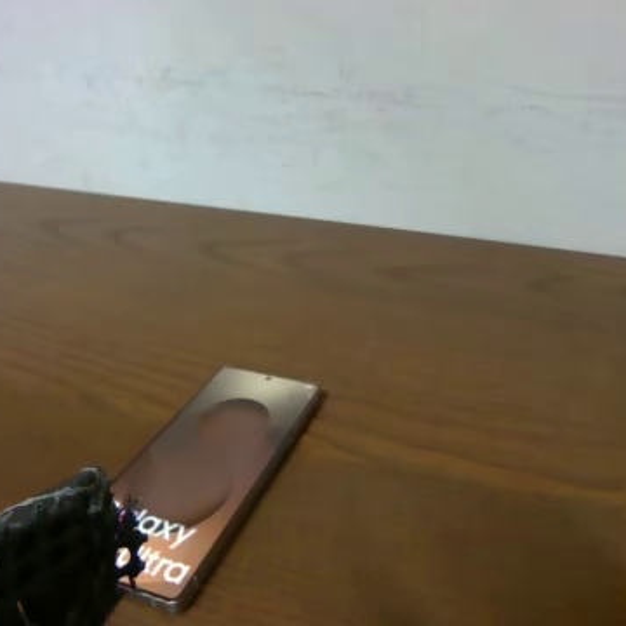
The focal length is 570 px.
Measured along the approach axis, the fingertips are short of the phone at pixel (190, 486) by 16.5cm.
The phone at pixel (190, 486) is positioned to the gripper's left.
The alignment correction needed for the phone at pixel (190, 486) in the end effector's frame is 10.8cm left and 14.2cm down.
